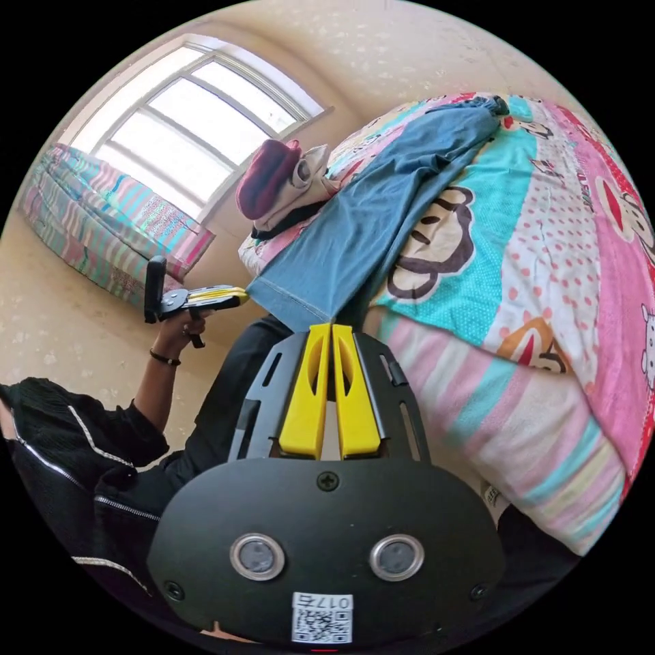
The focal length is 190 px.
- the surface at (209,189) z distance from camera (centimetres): 111.2
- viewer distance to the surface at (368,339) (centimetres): 10.5
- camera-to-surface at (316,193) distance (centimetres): 45.4
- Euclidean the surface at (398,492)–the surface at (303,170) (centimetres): 63.9
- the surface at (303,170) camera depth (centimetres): 42.2
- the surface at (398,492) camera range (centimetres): 4.0
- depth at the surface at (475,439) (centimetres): 10.7
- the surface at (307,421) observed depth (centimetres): 6.7
